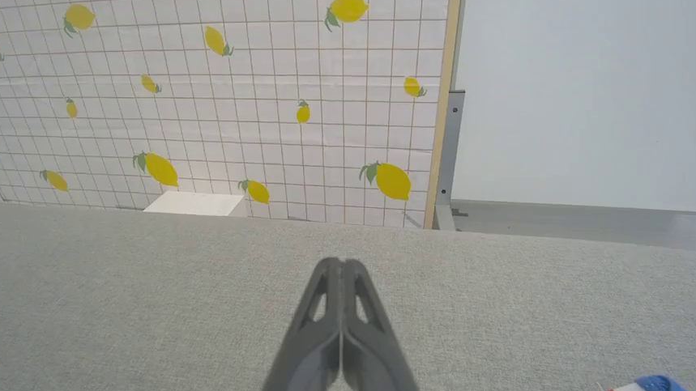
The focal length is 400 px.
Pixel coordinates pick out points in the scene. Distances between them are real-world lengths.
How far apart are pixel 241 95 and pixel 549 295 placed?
2.495 feet

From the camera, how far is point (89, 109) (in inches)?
38.08

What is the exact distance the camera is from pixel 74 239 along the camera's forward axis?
0.417 m

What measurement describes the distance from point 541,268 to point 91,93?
102.7cm

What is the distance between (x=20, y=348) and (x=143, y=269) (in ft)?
0.371

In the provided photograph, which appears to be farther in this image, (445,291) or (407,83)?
(407,83)

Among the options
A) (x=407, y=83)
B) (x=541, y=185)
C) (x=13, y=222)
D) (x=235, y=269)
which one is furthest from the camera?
(x=541, y=185)

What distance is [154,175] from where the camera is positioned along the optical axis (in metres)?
1.026

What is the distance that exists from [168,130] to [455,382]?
91.5 cm

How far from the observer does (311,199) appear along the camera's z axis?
3.251 feet

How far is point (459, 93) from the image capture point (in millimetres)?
994

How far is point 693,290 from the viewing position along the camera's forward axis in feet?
1.146

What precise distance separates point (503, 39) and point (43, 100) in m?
1.117

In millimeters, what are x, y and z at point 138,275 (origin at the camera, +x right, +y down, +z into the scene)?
(-191, 73, 350)

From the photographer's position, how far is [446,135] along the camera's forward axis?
1031 millimetres

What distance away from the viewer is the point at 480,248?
1.345ft

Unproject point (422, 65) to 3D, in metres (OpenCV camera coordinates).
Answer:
(0.148, -0.255, 0.830)

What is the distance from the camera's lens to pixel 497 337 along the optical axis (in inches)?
11.28

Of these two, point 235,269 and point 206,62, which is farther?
point 206,62

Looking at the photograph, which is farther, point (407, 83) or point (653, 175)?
point (653, 175)

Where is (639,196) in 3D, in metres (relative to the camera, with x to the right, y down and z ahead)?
(0.748, 0.004, 1.058)

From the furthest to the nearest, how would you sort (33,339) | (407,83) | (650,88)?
(650,88) → (407,83) → (33,339)

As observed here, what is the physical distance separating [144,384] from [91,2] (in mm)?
911
